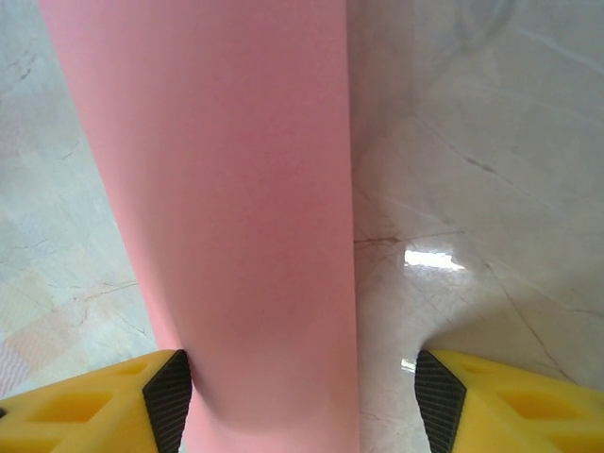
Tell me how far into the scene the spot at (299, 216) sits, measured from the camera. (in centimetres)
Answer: Roughly 8.6 centimetres.
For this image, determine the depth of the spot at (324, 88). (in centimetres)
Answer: Roughly 7.2 centimetres from the viewpoint.
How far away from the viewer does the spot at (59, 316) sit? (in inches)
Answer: It's about 8.3 inches away.
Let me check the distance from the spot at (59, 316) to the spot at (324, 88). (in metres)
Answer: 0.212 metres
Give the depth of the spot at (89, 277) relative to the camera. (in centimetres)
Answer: Roughly 16.6 centimetres from the viewpoint.
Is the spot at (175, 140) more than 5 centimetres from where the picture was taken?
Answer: yep
